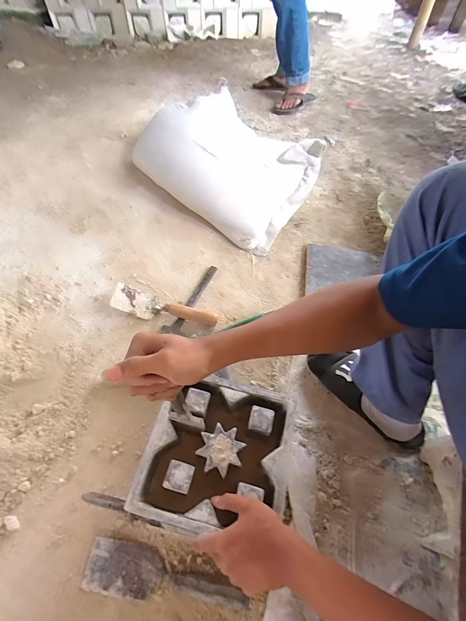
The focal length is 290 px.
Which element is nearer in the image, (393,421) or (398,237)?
(398,237)

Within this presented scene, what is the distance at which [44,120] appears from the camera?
1247 mm

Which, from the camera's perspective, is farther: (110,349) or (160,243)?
(160,243)

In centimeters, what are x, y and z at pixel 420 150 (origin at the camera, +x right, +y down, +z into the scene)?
(90.9, -77.7, 139.1)

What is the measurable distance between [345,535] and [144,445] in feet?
1.351

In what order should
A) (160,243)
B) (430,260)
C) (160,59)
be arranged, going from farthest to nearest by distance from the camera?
1. (160,59)
2. (160,243)
3. (430,260)

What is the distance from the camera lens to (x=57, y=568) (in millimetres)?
481

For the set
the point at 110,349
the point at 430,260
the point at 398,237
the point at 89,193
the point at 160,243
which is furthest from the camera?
the point at 89,193

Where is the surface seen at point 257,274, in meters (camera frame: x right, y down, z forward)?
(0.073, -0.105, 0.845)

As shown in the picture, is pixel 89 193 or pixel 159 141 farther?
pixel 89 193

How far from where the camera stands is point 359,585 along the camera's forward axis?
0.976ft

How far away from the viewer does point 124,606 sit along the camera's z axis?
1.522 feet

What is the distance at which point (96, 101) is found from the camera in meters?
1.390

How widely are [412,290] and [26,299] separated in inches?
34.28

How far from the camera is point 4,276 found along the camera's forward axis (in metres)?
0.814

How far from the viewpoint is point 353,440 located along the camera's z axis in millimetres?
610

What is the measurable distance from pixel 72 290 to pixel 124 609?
0.685m

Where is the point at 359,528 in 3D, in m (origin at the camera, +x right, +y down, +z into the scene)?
(0.233, 0.400, 0.527)

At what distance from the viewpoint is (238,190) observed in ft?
3.017

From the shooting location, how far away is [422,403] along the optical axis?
519 mm

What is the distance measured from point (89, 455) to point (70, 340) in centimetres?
27.6

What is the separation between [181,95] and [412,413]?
1671 millimetres

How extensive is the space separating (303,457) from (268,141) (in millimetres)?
1047
